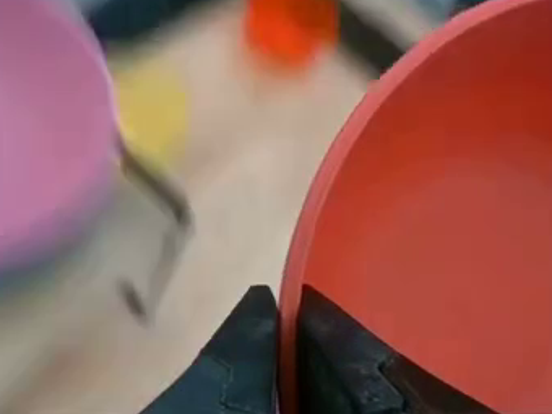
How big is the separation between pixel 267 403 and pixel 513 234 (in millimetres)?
112

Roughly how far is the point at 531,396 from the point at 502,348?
0.02 metres

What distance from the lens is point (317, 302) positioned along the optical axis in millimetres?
93

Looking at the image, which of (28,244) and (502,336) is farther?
(28,244)

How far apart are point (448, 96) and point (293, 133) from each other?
473mm

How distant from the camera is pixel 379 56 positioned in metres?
0.71

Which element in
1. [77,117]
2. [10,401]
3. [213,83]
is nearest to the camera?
[77,117]

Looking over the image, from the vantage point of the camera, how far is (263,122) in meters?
0.59

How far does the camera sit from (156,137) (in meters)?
0.52

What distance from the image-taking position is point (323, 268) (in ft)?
0.42

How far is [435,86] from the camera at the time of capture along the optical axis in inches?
4.99

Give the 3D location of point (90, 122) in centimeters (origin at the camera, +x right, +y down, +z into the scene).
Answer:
(-8.6, -3.9, 23.8)

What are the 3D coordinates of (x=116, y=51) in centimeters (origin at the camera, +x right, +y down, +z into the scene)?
(-17.5, -16.9, 56.4)

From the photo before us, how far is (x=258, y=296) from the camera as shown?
9.7cm

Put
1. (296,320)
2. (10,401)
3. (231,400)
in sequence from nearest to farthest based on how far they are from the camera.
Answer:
(231,400), (296,320), (10,401)

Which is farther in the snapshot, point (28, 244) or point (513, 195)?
point (28, 244)

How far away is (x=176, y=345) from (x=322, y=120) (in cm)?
32.1

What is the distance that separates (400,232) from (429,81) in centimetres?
3.9

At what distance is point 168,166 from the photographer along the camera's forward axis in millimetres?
520

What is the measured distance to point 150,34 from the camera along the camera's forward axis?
0.59m

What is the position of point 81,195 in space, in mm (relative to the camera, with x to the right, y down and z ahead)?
(-82, -5, 215)

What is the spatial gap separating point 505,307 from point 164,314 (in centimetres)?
34.0
